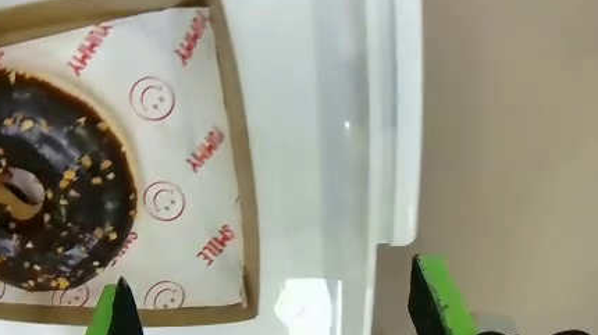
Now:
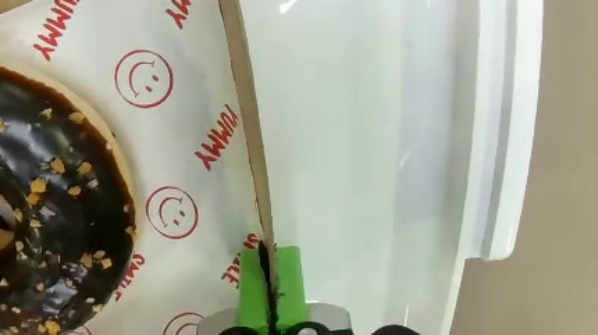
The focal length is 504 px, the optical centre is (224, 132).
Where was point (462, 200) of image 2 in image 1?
[367, 198]
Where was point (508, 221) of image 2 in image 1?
[406, 214]
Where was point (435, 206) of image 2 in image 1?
[350, 202]
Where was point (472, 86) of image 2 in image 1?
[368, 111]
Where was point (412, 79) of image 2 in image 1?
[324, 106]
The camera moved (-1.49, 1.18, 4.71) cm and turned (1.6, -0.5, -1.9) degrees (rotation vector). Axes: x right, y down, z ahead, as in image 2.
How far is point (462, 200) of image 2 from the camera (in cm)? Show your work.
Match in image 1: (367, 198)
Lens distortion: too large to triangulate
Estimated depth ≈ 13.5 cm
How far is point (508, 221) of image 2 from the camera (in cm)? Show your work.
Match in image 1: (406, 214)
Lens distortion: too large to triangulate
Estimated depth ≈ 13.1 cm
